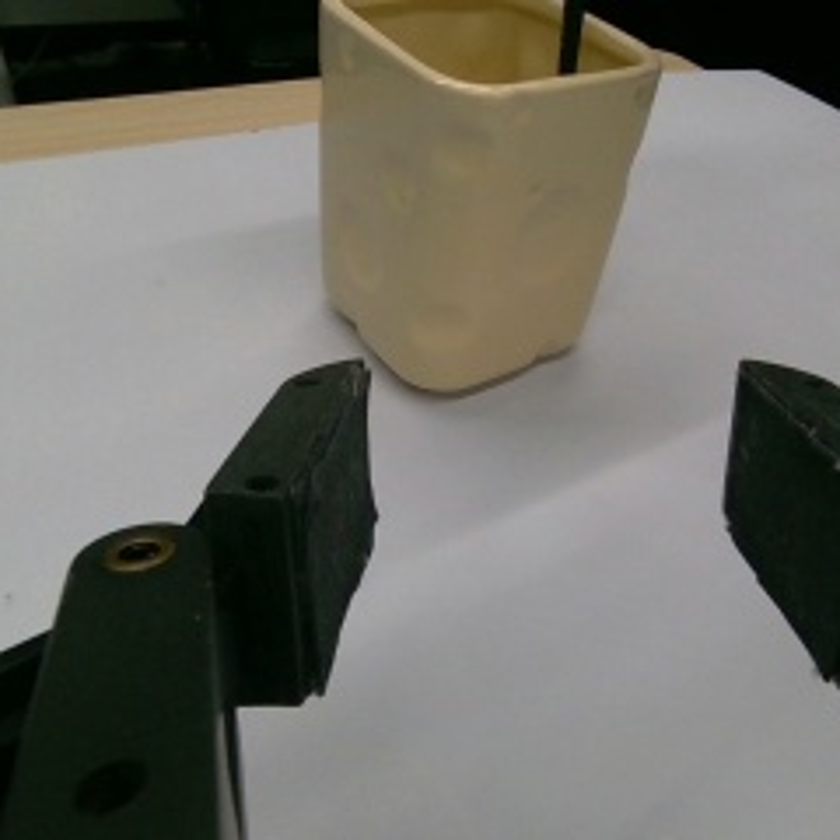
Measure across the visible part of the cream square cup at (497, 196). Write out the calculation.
Physical span ≈ 9.8 cm
Edges: (323, 196), (624, 196)
Span in pixels = 624 − 323 = 301 px
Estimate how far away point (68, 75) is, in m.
1.718
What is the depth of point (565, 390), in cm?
28.0
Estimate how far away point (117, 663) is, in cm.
6.1
